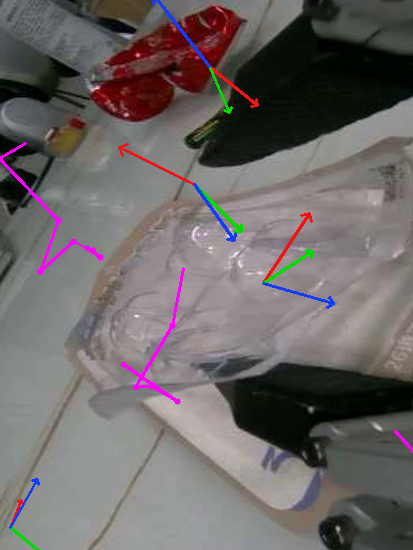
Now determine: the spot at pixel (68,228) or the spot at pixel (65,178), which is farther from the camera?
spot at pixel (65,178)

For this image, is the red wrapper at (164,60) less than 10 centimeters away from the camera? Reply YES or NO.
NO

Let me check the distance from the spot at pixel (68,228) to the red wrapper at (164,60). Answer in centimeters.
17.8

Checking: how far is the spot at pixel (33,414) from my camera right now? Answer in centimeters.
25.1

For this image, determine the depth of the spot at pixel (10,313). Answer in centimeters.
41.1

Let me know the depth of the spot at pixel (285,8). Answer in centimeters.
26.8

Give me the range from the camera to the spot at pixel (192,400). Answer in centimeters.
14.6

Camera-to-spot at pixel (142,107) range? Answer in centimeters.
33.0

